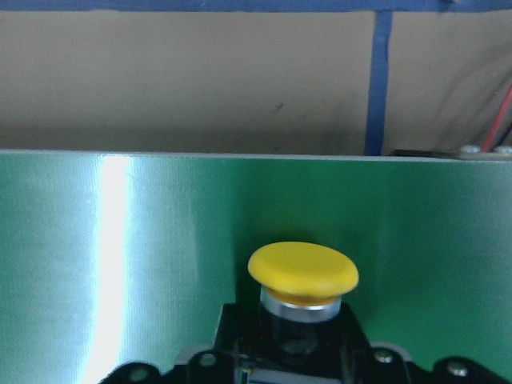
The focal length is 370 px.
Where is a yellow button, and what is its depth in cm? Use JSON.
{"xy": [302, 274], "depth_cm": 13.5}
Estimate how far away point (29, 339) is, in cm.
16.4
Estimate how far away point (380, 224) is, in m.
0.152
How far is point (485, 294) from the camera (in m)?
0.155
